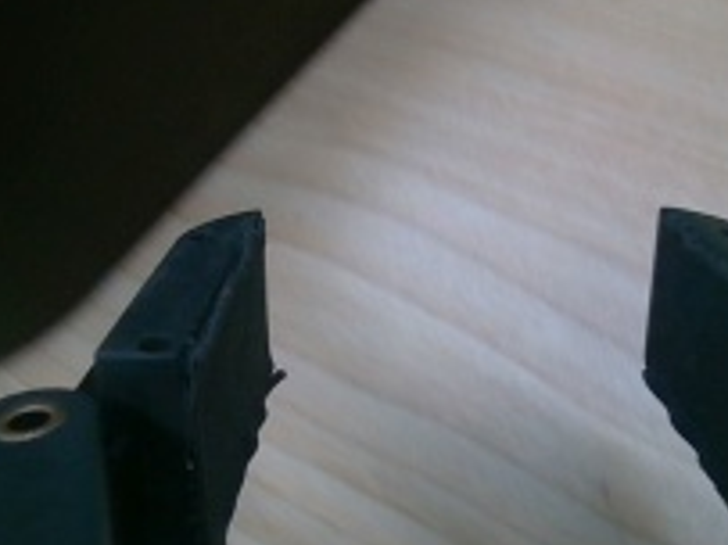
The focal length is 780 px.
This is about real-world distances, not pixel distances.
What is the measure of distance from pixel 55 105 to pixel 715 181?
0.12 metres

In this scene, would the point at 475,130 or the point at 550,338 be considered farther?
the point at 475,130

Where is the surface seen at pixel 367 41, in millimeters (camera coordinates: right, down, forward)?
(1, -56, 184)

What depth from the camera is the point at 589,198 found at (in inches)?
5.93

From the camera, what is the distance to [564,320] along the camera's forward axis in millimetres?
139

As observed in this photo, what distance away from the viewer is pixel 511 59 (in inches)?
6.81

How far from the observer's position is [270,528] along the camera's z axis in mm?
130

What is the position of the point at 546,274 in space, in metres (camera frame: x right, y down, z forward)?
(0.034, 0.000, 0.144)

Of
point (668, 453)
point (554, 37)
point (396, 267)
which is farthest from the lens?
point (554, 37)

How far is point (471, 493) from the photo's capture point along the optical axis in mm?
127

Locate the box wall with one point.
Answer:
(84, 141)

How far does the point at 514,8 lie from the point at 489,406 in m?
0.10

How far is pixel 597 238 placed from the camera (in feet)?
0.48

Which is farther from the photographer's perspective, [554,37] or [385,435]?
[554,37]

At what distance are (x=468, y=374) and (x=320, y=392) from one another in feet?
0.09

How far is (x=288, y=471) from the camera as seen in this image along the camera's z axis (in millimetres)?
135

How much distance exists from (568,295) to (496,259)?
15mm

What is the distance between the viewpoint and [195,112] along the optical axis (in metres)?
0.15
